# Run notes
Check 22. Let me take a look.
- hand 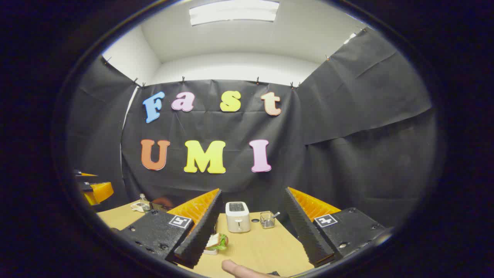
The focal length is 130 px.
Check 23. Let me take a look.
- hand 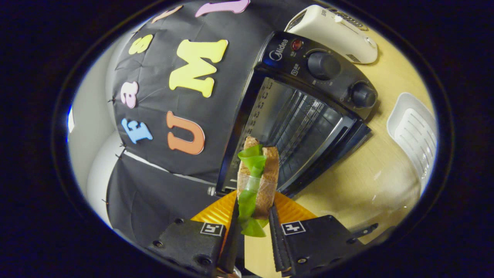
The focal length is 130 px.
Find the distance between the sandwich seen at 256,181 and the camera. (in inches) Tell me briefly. Looks like 4.0in.
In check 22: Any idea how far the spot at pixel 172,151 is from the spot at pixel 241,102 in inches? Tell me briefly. Around 30.3in, point to point.
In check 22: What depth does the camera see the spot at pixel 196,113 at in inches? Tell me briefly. 39.3in, roughly.
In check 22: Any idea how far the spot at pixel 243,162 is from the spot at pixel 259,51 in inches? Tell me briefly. Just about 89.7in.
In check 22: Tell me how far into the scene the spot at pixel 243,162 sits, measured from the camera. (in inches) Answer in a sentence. The camera is 37.5in from the spot at pixel 243,162.
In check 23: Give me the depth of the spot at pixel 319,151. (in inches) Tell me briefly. Depth: 7.2in.
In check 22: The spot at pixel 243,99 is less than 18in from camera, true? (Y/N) N
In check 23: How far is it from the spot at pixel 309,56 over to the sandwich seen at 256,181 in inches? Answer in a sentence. My estimate is 5.5in.
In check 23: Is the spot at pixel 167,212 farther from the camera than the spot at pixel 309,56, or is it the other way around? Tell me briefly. Probably the spot at pixel 167,212.
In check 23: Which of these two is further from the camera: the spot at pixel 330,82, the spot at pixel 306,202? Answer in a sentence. It would be the spot at pixel 306,202.
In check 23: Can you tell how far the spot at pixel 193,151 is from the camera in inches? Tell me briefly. Maybe 29.9in.
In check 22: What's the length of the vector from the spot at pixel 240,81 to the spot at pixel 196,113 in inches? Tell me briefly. 22.9in or so.
